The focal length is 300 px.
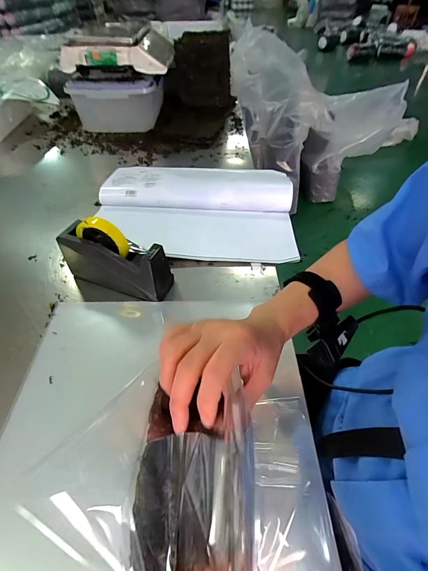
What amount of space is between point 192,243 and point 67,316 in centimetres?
27.9

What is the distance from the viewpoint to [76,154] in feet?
3.235

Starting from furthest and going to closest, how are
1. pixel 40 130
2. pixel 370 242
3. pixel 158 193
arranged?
1. pixel 40 130
2. pixel 158 193
3. pixel 370 242

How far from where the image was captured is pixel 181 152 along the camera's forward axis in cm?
100.2

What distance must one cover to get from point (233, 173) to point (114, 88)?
514 millimetres

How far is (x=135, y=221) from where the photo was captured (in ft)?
2.317

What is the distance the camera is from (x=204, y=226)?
69.0cm

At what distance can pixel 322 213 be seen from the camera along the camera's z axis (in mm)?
1742

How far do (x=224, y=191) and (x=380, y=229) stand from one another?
485mm

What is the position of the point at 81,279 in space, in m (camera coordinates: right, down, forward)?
(-0.266, -0.011, 0.601)

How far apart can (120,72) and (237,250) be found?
2.629 ft

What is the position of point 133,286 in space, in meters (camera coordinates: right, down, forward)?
(-0.150, 0.002, 0.554)

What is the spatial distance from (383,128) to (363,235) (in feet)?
5.415

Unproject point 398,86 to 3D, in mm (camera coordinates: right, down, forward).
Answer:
(892, -961, 1444)

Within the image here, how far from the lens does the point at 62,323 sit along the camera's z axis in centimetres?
51.4

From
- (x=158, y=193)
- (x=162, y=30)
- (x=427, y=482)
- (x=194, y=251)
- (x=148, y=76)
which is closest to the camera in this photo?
(x=427, y=482)

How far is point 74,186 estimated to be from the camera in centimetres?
103.8

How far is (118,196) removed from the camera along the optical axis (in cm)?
74.7

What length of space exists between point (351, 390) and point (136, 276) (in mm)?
385

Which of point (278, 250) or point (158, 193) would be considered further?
point (158, 193)

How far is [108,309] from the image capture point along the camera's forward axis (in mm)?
535

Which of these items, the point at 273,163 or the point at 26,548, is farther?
the point at 273,163

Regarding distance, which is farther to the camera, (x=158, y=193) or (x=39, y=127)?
(x=39, y=127)
